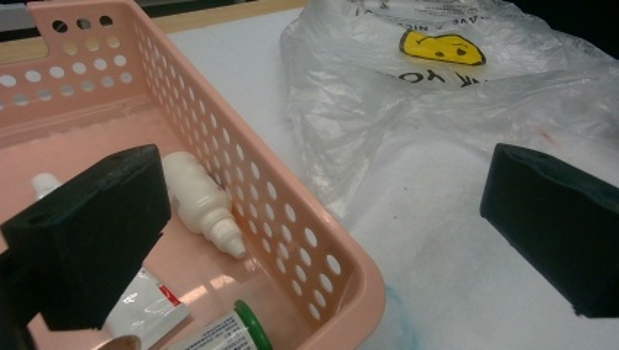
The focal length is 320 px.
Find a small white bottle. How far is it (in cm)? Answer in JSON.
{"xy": [200, 200], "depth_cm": 18.6}
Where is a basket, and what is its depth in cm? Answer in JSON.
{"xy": [113, 95], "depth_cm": 27.4}
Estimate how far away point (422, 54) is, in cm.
39.6
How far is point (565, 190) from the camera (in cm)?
6.1
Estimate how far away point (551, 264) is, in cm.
6.6
